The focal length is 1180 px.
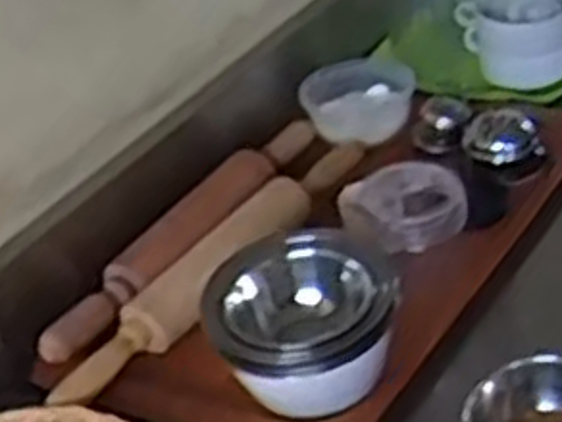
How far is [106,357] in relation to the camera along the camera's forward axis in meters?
0.945

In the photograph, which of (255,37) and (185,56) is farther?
(255,37)

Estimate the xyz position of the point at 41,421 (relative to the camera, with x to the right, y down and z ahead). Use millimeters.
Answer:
(-177, 157, 898)

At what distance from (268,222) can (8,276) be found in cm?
22.0

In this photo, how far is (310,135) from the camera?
1157 mm

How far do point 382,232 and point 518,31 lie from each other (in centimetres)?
35.3

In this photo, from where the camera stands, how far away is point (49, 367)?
3.149ft

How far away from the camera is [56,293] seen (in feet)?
3.388

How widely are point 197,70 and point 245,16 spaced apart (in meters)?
0.113

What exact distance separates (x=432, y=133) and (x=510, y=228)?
138 mm

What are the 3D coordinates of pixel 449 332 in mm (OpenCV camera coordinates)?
(142, 103, 990)

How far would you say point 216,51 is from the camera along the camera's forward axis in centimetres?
115.8

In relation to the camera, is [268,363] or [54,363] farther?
[54,363]

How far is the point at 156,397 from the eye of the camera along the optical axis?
935 mm

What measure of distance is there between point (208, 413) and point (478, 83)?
1.757ft

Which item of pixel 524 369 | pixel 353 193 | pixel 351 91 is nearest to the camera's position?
pixel 524 369

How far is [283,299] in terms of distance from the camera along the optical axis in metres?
0.882

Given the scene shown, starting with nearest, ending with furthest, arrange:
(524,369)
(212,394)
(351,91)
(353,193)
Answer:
(524,369)
(212,394)
(353,193)
(351,91)

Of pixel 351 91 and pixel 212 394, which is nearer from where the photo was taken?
pixel 212 394

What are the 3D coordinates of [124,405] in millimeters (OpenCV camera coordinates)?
(-122, 153, 941)

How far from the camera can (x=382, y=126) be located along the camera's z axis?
1168 millimetres

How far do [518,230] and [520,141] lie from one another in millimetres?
83

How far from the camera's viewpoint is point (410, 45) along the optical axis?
1.254 meters
